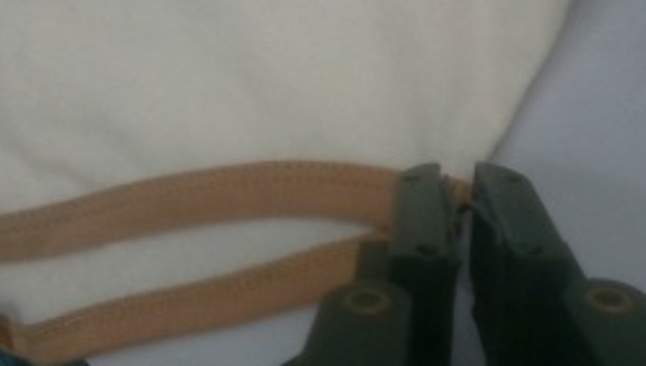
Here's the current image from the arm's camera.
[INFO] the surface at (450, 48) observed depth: 10.0 centimeters
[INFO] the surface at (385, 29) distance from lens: 10.6 centimeters
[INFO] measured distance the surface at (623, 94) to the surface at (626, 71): 0.5 centimeters
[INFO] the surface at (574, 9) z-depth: 10.8 centimeters
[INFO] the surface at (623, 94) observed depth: 10.7 centimeters
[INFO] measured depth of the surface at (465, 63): 9.9 centimeters
